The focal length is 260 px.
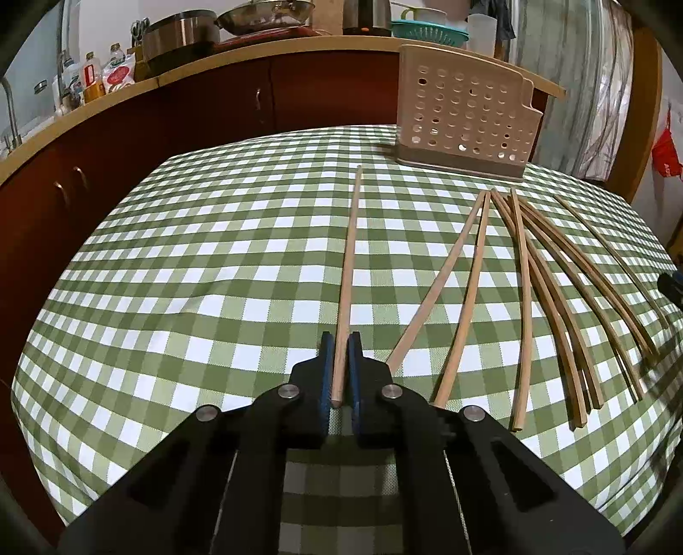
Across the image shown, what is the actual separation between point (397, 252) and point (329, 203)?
80 mm

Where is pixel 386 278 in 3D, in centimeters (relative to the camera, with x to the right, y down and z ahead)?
(2.9, 0.2, 16.3)

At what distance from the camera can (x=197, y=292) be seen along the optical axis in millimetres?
156

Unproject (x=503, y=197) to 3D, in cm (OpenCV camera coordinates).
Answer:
(18.4, -8.9, 24.6)

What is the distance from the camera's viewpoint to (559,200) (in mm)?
256

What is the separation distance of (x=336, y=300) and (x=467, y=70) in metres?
0.267

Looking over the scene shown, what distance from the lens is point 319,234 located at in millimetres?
193

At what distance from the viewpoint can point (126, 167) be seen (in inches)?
18.37

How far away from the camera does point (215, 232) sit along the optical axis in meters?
0.201

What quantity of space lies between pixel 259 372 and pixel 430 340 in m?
0.090

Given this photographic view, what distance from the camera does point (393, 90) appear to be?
0.509m

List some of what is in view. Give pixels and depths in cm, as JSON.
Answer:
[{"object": "green-and-white checked tablecloth", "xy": [213, 265], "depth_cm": 17.4}, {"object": "perforated holder", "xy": [465, 115], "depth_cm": 22.8}]

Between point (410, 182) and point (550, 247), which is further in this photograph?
point (410, 182)

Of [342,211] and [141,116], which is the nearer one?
[342,211]

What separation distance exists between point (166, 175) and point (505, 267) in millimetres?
434

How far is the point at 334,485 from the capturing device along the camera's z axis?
0.275 feet

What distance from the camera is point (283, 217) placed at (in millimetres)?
210

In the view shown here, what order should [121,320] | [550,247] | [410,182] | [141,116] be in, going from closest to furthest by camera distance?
[121,320], [550,247], [410,182], [141,116]
